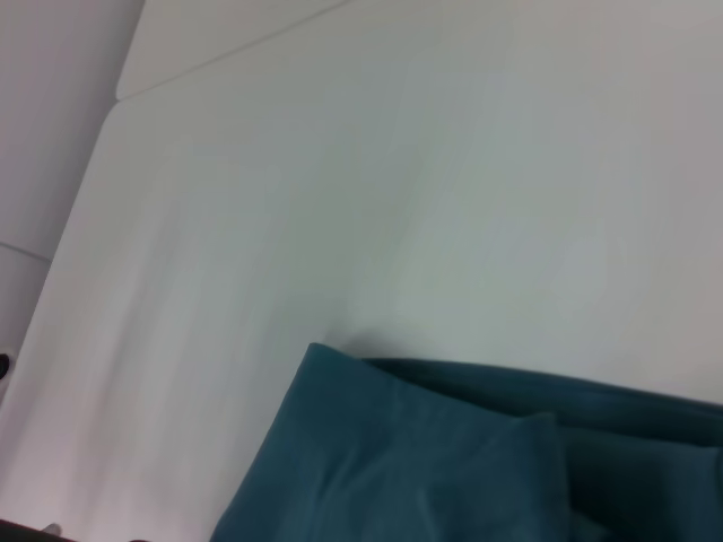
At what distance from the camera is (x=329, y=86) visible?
1.803 feet

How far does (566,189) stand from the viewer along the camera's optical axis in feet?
1.181

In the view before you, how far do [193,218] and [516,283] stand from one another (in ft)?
1.192

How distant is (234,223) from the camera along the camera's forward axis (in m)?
0.576

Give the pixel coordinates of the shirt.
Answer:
[452,463]

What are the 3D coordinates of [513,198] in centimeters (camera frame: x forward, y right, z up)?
(38.2, 8.1, 4.2)

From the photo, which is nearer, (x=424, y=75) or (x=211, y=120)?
(x=424, y=75)

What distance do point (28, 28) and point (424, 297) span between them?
2.392 ft

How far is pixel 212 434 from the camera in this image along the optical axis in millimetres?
502

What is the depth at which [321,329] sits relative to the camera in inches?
18.05

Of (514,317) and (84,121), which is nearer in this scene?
(514,317)

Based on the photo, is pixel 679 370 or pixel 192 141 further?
pixel 192 141

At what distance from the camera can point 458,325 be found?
0.382 meters

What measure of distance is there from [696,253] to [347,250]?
22.5 centimetres

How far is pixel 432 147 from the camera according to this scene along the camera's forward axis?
442mm

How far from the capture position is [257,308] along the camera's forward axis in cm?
51.3

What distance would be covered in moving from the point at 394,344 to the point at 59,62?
72.1 cm

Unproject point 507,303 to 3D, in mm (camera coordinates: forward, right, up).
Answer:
(363, 75, -15)
